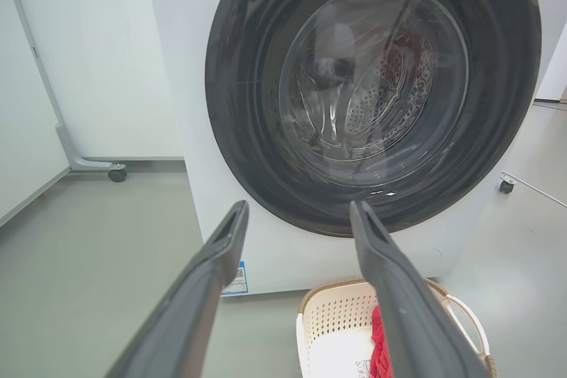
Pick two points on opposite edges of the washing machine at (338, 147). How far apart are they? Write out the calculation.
Actual size ≈ 55.6 cm
Opposite edges: (184, 147), (508, 147)
Size in the image = 508 - 184 = 324 px
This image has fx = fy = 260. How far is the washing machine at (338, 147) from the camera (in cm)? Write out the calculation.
Depth = focal length · actual size / size in the image = 260 · 55.6 / 324 = 44.6 cm
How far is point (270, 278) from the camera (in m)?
0.627
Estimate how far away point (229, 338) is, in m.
0.541
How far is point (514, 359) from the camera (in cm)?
56.0
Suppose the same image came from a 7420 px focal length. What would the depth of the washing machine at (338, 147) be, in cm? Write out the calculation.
Depth = focal length · actual size / size in the image = 7420 · 55.6 / 324 = 1273.3 cm
